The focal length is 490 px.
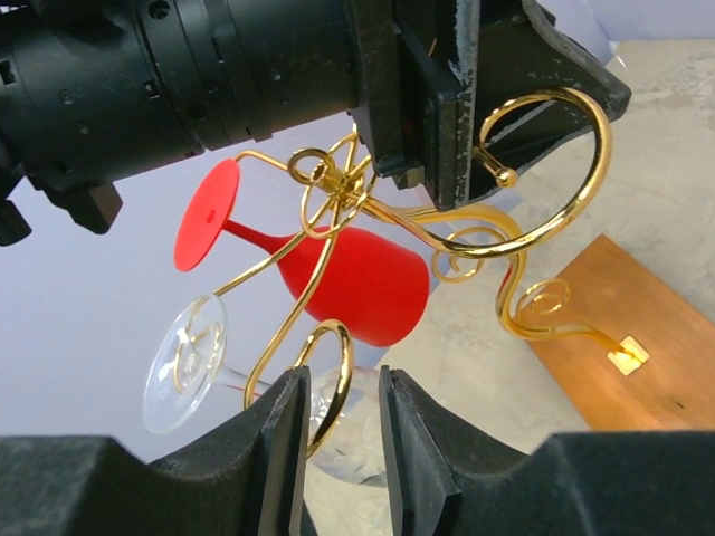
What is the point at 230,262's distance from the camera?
1.767 ft

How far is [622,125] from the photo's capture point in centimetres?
53.3

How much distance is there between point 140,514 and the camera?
3.6 centimetres

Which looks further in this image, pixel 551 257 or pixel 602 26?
pixel 602 26

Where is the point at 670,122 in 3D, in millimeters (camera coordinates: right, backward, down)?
(317, -492, -148)

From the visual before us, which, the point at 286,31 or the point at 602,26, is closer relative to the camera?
the point at 286,31

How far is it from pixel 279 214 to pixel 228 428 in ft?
1.524

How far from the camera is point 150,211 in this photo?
0.486 m

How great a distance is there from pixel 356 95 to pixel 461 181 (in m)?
0.044

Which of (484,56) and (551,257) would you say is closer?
(484,56)

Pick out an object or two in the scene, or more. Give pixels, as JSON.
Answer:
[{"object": "red wine glass", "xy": [362, 280]}]

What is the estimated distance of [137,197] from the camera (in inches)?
18.77

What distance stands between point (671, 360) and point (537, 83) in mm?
301

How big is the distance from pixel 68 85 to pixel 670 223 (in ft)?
1.566

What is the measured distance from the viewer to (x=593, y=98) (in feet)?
0.571

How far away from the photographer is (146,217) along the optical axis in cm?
48.6

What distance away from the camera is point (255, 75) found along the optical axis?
14.3 centimetres

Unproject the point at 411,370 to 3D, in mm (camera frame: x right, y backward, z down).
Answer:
(65, -582, 123)
